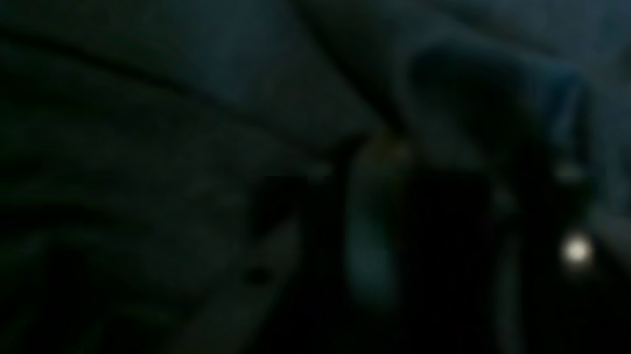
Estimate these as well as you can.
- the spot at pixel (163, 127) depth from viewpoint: 12 centimetres
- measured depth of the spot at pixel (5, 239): 12 centimetres
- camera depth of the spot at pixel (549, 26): 11 centimetres
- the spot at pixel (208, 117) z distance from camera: 12 centimetres
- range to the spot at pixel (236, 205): 12 centimetres
